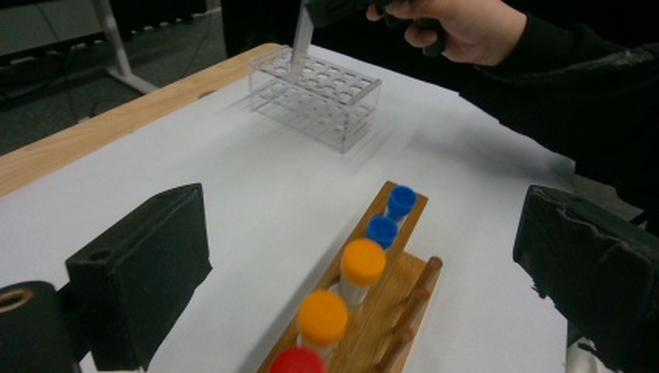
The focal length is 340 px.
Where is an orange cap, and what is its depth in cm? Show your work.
Location: (362, 258)
Endpoints: (362, 238), (362, 285)
Size in the image = 285 - 238 = 47 px
Physical size ~ 2.2 cm
Distance = focal length * physical size / size in the image = 340 * 2.2 / 47 = 15.9 cm
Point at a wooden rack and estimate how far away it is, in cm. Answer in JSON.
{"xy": [372, 352], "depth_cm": 23.9}
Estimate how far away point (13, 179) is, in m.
0.37
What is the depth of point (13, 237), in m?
0.29
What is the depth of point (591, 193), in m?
1.38
